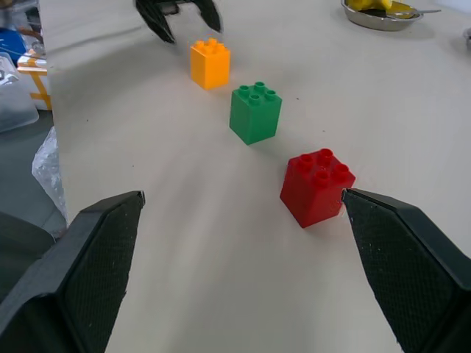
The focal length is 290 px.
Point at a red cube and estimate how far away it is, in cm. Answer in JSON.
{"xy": [316, 178], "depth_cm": 17.4}
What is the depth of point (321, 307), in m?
0.162
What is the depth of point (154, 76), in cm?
34.0
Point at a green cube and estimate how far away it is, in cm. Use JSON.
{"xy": [255, 104], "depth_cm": 23.7}
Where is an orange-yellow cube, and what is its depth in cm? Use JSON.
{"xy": [210, 55], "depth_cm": 30.1}
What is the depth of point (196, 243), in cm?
18.6
